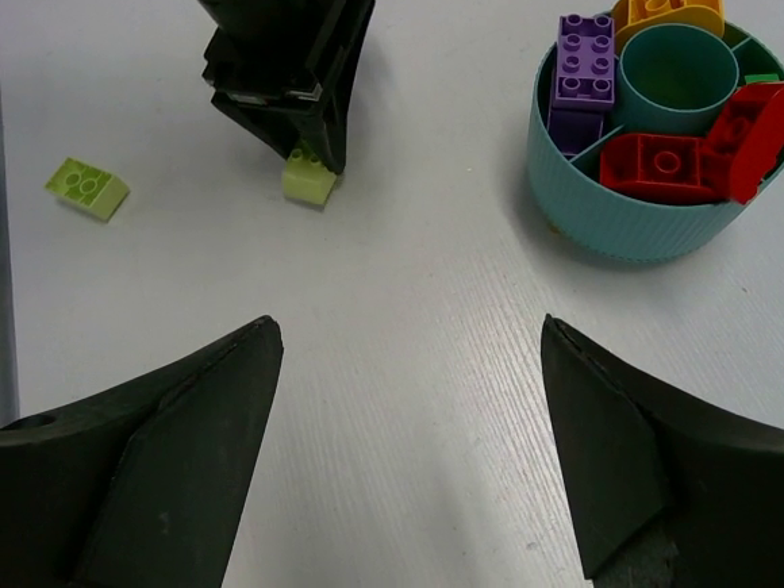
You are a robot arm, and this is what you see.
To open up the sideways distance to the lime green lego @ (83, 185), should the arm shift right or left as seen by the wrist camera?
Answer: Right
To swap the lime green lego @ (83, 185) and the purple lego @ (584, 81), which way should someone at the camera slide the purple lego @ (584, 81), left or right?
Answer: Left
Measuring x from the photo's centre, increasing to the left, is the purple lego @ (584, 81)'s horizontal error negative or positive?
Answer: Negative
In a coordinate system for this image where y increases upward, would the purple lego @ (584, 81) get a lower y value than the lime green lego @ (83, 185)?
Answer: No
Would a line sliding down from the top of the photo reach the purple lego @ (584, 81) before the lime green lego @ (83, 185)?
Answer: Yes
